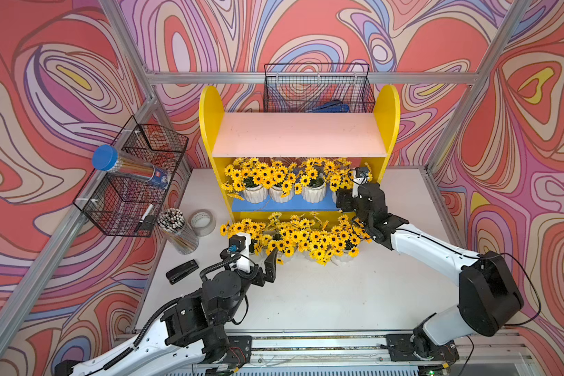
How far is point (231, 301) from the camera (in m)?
0.489
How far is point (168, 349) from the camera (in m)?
0.476
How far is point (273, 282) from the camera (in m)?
0.631
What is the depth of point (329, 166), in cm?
82.2
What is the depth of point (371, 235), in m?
0.642
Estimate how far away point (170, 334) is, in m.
0.490
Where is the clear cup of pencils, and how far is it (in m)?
(171, 221), 0.815 m
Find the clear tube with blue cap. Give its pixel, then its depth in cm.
(160, 176), 77.0 cm
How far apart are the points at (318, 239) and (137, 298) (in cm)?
65.6
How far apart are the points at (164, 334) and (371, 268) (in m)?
0.683
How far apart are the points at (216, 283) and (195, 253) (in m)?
0.523
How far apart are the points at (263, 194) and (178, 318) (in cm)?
47.9
